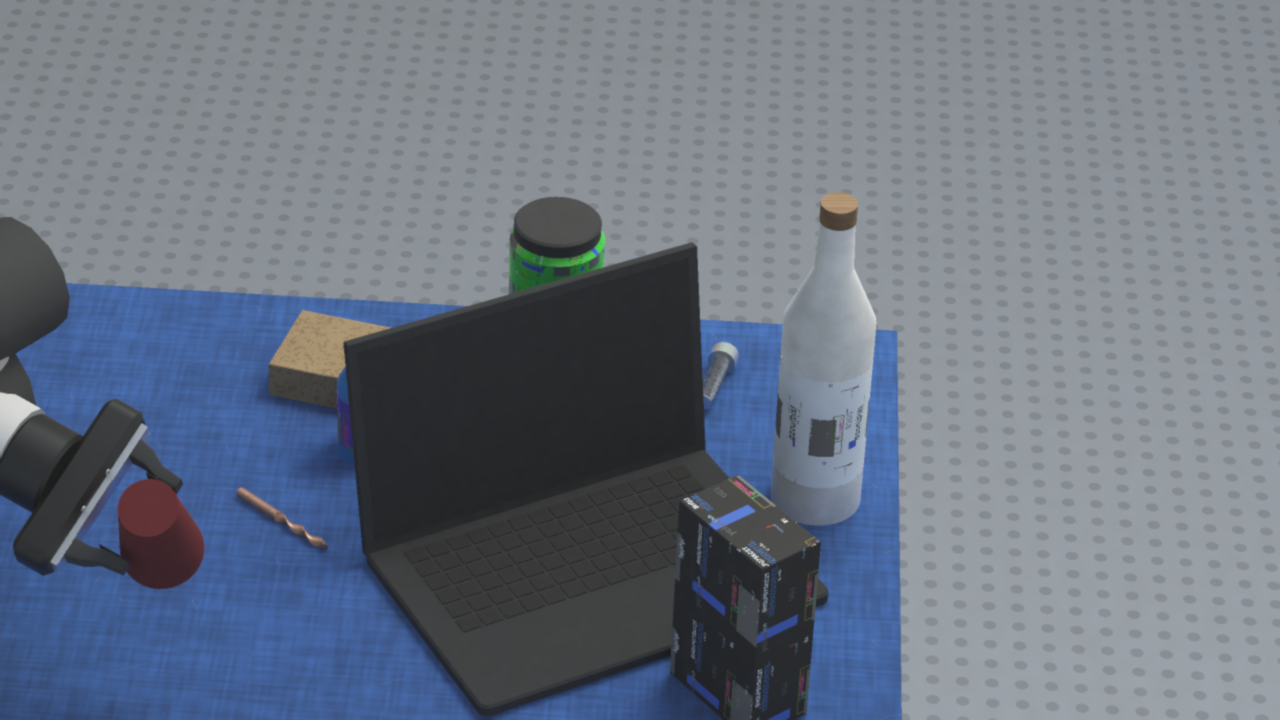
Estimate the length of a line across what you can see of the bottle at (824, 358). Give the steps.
Actual size: about 7.5 cm
Edges: (780, 355), (872, 362)
Size in the image = sqrt((872 - 780)^2 + (362 - 355)^2) = 92 px
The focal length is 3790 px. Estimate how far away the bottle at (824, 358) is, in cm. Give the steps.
Distance = focal length * actual size / size in the image = 3790 * 7.5 / 92 = 309.0 cm
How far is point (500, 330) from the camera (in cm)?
307.8
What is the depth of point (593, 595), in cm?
307.3
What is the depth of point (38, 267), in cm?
287.9
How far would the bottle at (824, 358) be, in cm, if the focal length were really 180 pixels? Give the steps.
Distance = focal length * actual size / size in the image = 180 * 7.5 / 92 = 14.7 cm
